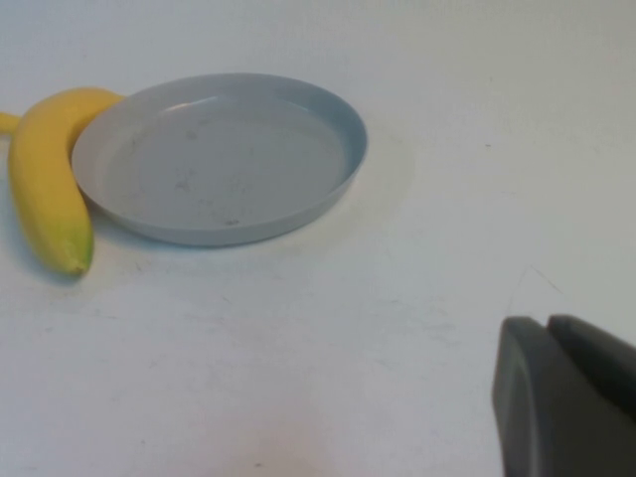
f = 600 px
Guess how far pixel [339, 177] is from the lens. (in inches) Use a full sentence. Pixel [339, 177] has a depth from the camera of 13.7 inches.
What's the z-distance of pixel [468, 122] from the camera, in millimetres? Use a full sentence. Looking through the camera, pixel [468, 122] is about 409 millimetres away.
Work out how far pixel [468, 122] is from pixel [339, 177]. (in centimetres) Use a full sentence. distance from pixel [468, 122] to pixel [339, 177] is roughly 11.7 centimetres
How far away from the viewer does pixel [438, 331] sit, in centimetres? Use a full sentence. Looking through the camera, pixel [438, 331] is about 27.2 centimetres away.
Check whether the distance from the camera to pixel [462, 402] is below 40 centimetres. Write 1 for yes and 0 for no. 1
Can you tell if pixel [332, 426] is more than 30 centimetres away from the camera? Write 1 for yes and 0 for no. 0
